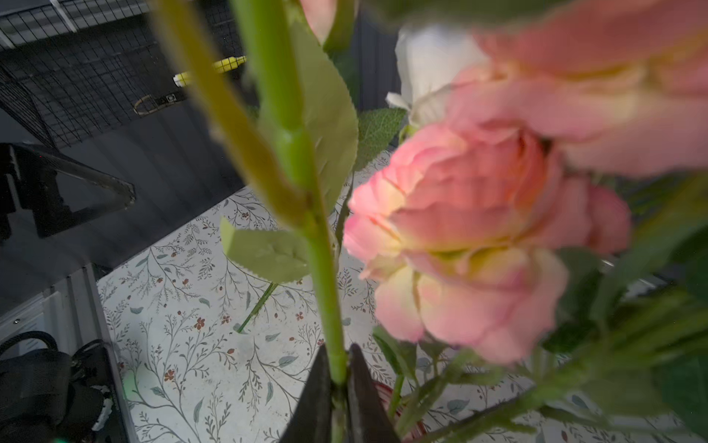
Of the pair the surface at <67, 378> and the surface at <216, 342>, the one farther out is the surface at <216, 342>.
The distance between the lens and the surface at <175, 338> is 41.5 cm.
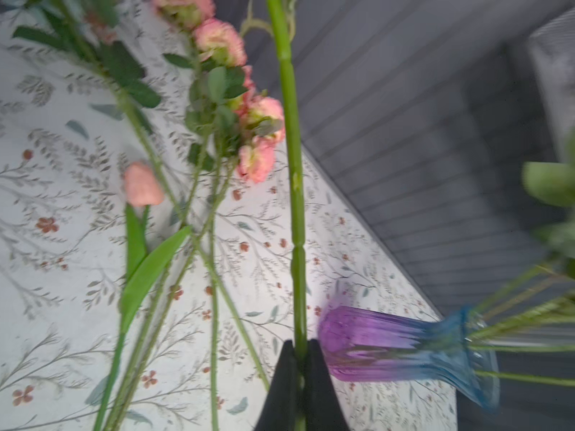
Of the pair the surface at <225, 260> and the surface at <92, 270>, the one farther out is the surface at <225, 260>.
The distance between the lens and the surface at <350, 348> is 35.0 cm.
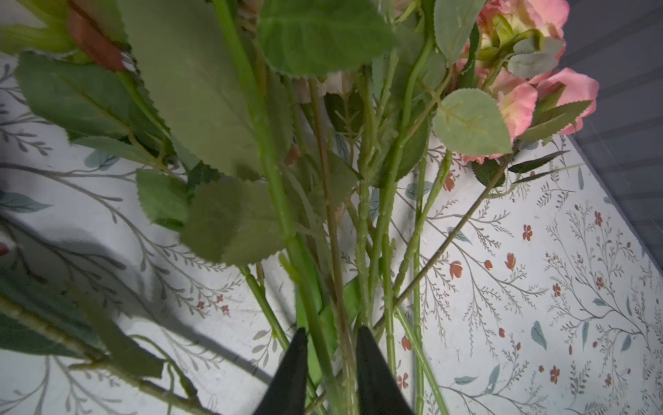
Of the pair the surface at <397, 85> and the surface at <451, 193>, the one farther out is the surface at <451, 193>.
The distance between the lens and the surface at <596, 304> is 28.3 cm.
